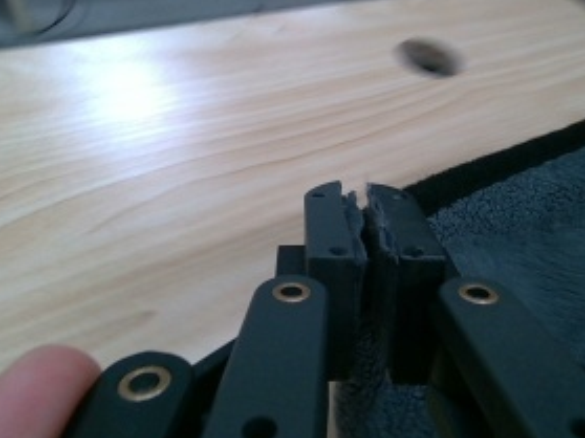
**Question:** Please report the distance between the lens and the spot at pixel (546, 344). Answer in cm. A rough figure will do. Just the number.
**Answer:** 6

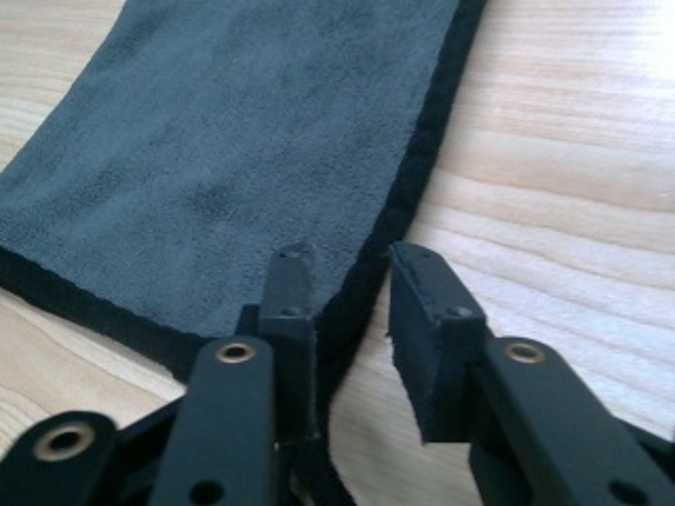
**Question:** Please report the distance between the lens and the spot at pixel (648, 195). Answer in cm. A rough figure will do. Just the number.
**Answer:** 13

